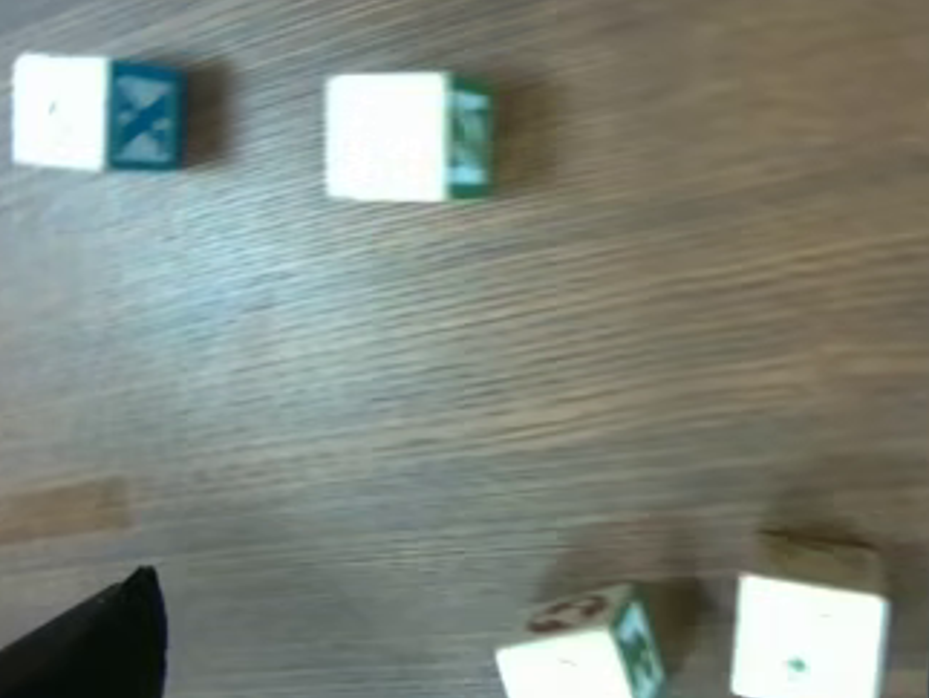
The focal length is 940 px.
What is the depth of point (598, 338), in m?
0.241
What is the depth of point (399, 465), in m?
0.261
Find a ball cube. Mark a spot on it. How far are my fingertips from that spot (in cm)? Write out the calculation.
Where the fingertips would meet: pixel (545, 632), depth: about 9.5 cm
Ball cube: pixel (414, 116), depth: about 21.8 cm
Forward = object depth - fingertip depth = 21.8 - 9.5 = 12.3 cm
Right of the fingertips: about -3.1 cm
Down from the fingertips: about -7.5 cm
Total distance = sqrt(forward^2 + right^2 + down^2) = sqrt(12.3^2 + (-3.1)^2 + (-7.5)^2) = 14.7 cm
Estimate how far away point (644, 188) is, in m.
0.235
